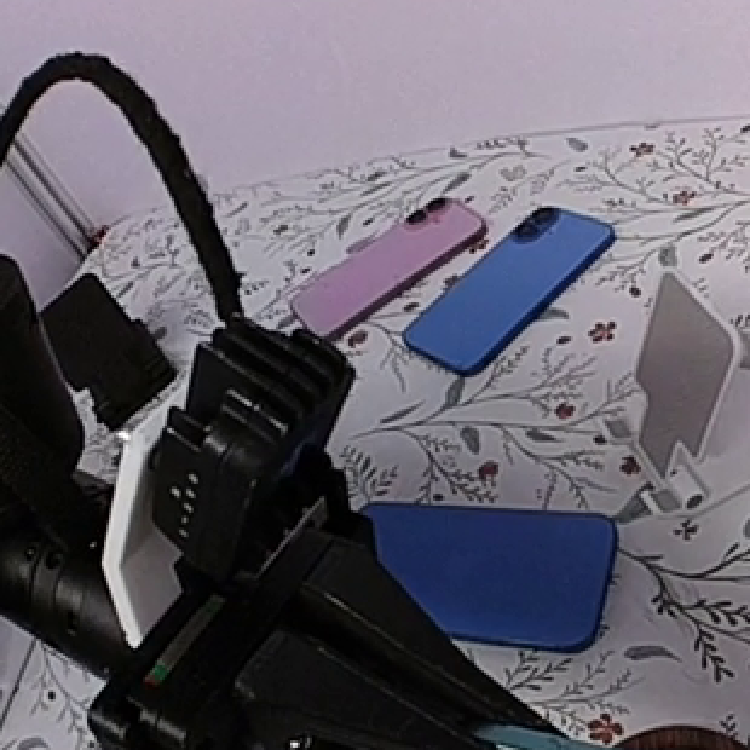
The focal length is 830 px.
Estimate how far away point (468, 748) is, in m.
0.189
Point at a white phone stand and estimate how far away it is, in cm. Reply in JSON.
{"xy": [702, 414], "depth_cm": 34.1}
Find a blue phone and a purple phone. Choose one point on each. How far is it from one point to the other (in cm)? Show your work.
Blue phone: at (502, 293), depth ≈ 51.0 cm
Purple phone: at (412, 250), depth ≈ 57.3 cm
Gap in the image plane ≈ 8.0 cm
Depth gap = 57.3 − 51.0 = 6.3 cm
Straight-line distance = √(gap in the image plane² + depth gap²) = √(8.0² + 6.3²) = 10.2 cm
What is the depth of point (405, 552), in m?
0.420
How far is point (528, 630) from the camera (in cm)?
37.2
